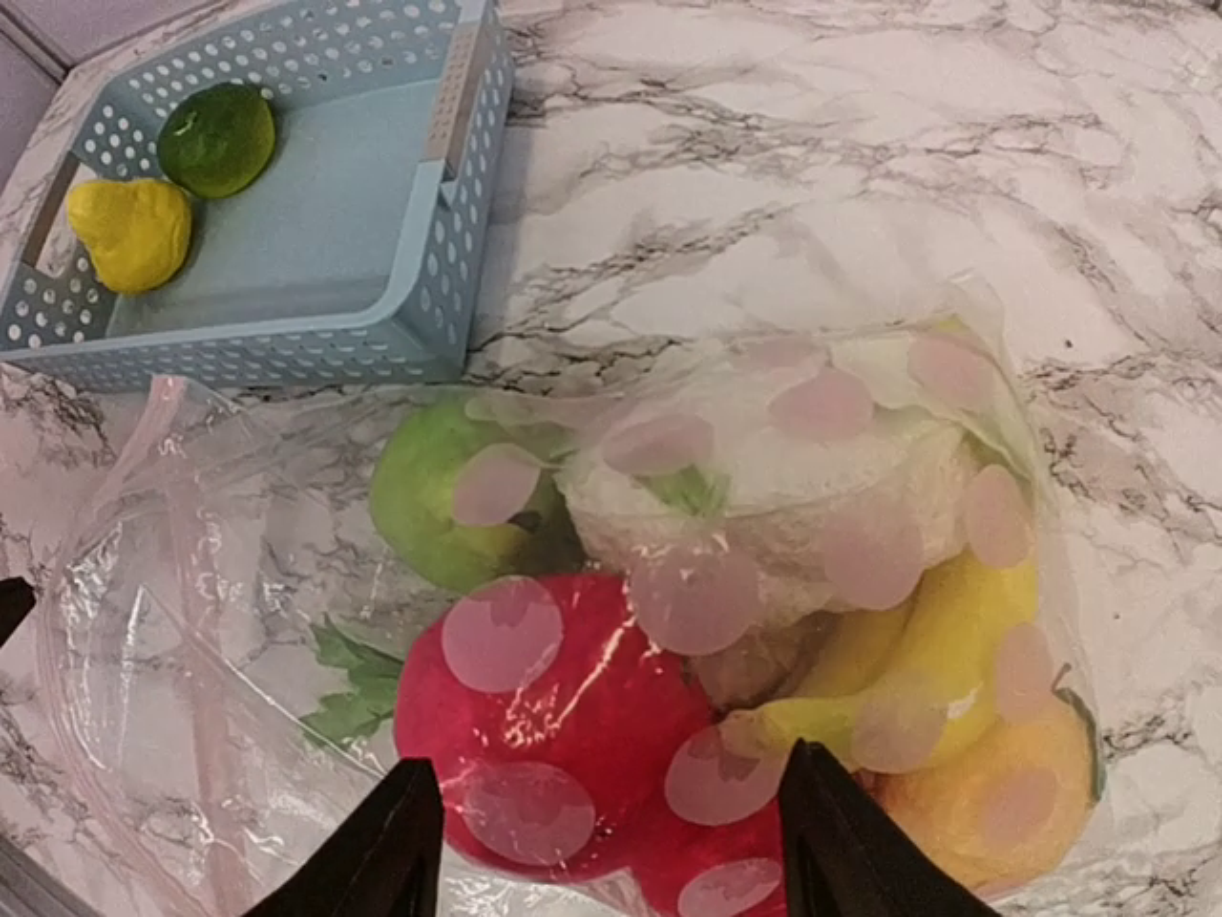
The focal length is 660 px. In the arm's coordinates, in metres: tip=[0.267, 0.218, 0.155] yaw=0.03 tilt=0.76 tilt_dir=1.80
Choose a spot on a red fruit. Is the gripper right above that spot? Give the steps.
Red fruit: at (548, 715)
Where the gripper would land: (631, 754)
Offset right in the image ≈ -0.015 m
Offset up in the image ≈ 0.007 m
Image right, in the arm's axes = (cos(yaw), sin(yaw)) = (cos(0.03), sin(0.03)) = (1.000, 0.030)
Image up, in the arm's axes = (-sin(yaw), cos(yaw)) = (-0.030, 1.000)
Move = offset right · image right + offset up · image up = -0.015 · (1.000, 0.030) + 0.007 · (-0.030, 1.000) = (-0.015, 0.007) m
Goal = tip + move = (0.267, 0.218) + (-0.015, 0.007) = (0.252, 0.225) m
Length of the move = √((-0.015)² + 0.007²) = 0.017 m
Lined up (within 0.02 m)? 0.017 < 0.02, so yes
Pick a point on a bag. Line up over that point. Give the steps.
Bag: at (596, 602)
Where the gripper would land: (631, 754)
Offset right in the image ≈ -0.006 m
Offset up in the image ≈ 0.029 m
Image right, in the arm's axes = (cos(yaw), sin(yaw)) = (cos(0.03), sin(0.03)) = (1.000, 0.030)
Image up, in the arm's axes = (-sin(yaw), cos(yaw)) = (-0.030, 1.000)
Move = offset right · image right + offset up · image up = -0.006 · (1.000, 0.030) + 0.029 · (-0.030, 1.000) = (-0.007, 0.029) m
Goal = tip + move = (0.267, 0.218) + (-0.007, 0.029) = (0.260, 0.247) m
Length of the move = √((-0.007)² + 0.029²) = 0.030 m
Already lined up (within 0.02 m)? 0.030 ≥ 0.02, so no
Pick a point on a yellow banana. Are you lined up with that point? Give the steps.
Yellow banana: at (969, 602)
Where the gripper would land: (631, 754)
Offset right in the image ≈ 0.080 m
Offset up in the image ≈ 0.027 m
Image right, in the arm's axes = (cos(yaw), sin(yaw)) = (cos(0.03), sin(0.03)) = (1.000, 0.030)
Image up, in the arm's axes = (-sin(yaw), cos(yaw)) = (-0.030, 1.000)
Move = offset right · image right + offset up · image up = 0.080 · (1.000, 0.030) + 0.027 · (-0.030, 1.000) = (0.079, 0.029) m
Goal = tip + move = (0.267, 0.218) + (0.079, 0.029) = (0.346, 0.247) m
Length of the move = √(0.079² + 0.029²) = 0.084 m
Lined up (within 0.02 m)? 0.084 ≥ 0.02, so no
